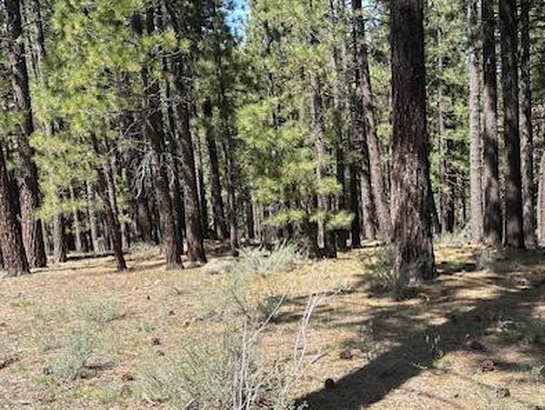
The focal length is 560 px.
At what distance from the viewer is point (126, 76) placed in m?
12.2

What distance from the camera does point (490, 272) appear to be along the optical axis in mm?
8862

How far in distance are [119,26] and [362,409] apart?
32.8 ft

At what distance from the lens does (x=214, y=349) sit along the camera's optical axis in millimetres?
5158

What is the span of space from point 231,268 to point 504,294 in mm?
5941

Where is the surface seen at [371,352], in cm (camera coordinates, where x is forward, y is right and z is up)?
(538, 99, -146)

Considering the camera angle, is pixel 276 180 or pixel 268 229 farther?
pixel 268 229

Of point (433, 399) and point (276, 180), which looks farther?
point (276, 180)

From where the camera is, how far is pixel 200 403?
4157 millimetres

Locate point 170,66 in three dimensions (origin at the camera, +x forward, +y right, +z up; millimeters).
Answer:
(13237, -2302, 3154)

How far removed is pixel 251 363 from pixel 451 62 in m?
20.0

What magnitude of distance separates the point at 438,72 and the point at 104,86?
13367 millimetres

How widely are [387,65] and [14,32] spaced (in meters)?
11.0

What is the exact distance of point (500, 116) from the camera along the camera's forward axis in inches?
1010

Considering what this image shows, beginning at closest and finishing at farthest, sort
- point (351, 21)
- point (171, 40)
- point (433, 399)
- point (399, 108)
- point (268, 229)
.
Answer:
point (433, 399), point (399, 108), point (171, 40), point (351, 21), point (268, 229)

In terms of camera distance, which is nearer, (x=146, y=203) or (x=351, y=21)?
(x=351, y=21)

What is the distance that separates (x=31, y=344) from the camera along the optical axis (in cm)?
676

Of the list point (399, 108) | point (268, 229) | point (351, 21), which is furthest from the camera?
point (268, 229)

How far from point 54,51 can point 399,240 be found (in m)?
9.20

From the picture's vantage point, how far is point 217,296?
8520 millimetres

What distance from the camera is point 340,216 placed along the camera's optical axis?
12.9 m

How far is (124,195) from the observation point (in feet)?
56.9

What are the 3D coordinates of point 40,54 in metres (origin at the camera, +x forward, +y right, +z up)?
(17.21, -6.67, 4.35)
